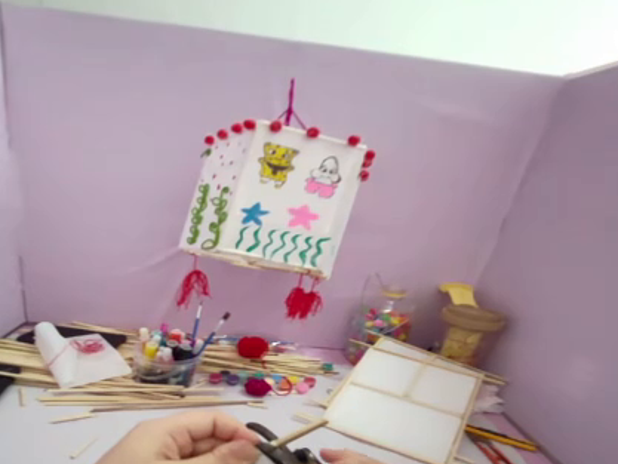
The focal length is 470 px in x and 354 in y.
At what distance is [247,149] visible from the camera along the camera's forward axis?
56.9 cm

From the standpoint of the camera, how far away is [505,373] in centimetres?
67.2

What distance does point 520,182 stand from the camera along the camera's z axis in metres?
0.787

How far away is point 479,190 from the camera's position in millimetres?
804

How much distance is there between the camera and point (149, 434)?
8.63 inches

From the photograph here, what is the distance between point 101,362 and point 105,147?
1.409 ft

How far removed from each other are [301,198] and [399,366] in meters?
0.352

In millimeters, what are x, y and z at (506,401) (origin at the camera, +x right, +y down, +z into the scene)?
(287, 321, 642)

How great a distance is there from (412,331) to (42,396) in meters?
0.595

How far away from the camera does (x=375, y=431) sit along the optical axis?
53.0cm

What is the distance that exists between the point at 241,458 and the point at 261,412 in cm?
36.1

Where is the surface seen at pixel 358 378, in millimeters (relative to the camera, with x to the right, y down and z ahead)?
(73, 272, 628)

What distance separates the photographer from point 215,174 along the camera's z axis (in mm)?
616

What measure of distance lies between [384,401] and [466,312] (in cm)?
21.8

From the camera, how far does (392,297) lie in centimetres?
77.2

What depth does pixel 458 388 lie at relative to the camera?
619mm

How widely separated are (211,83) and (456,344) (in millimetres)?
618

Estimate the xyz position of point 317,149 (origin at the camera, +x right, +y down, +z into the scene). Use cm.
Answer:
(0.7, -11.5, 57.3)
